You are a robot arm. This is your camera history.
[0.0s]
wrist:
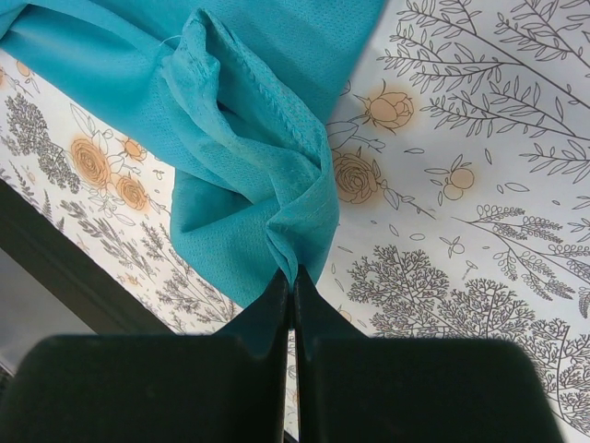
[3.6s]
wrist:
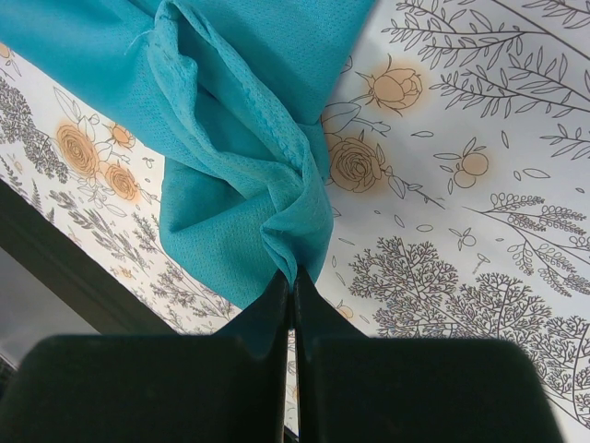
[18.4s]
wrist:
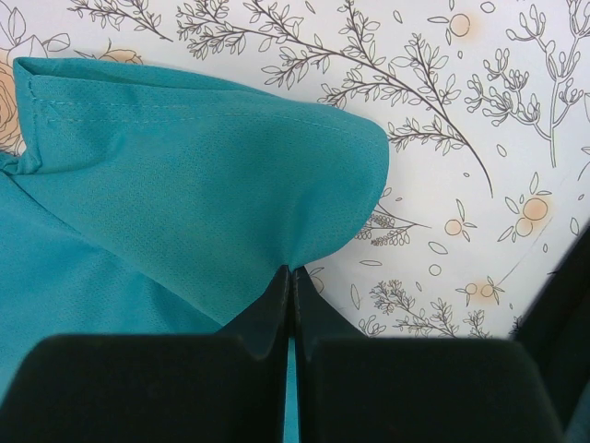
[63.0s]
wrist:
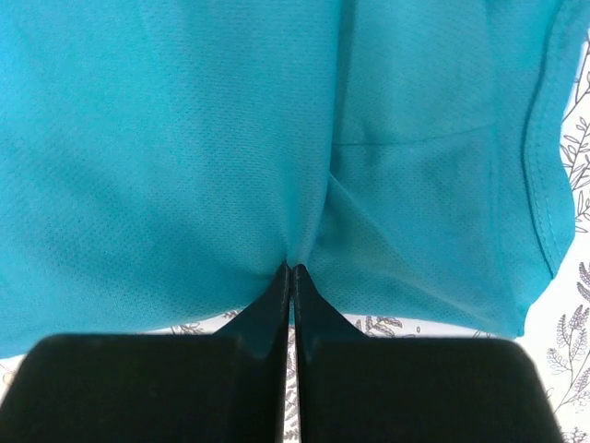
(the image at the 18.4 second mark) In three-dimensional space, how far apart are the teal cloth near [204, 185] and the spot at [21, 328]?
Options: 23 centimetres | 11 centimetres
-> 11 centimetres
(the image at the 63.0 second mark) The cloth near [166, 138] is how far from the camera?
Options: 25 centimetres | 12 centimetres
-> 12 centimetres
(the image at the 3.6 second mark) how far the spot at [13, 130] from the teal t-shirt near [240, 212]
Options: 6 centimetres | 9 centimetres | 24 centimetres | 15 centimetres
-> 24 centimetres
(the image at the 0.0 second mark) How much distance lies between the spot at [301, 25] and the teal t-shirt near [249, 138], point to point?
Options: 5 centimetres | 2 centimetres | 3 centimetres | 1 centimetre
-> 5 centimetres
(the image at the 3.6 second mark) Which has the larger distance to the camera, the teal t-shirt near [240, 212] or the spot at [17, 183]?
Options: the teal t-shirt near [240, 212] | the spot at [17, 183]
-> the spot at [17, 183]
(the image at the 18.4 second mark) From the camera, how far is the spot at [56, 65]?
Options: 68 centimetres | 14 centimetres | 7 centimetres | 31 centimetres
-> 14 centimetres
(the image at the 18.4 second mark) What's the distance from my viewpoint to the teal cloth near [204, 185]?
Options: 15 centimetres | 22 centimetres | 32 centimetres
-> 15 centimetres
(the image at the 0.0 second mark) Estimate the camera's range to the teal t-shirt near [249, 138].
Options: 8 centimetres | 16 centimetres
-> 16 centimetres
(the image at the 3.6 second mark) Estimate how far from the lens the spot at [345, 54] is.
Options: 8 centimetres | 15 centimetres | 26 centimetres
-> 15 centimetres
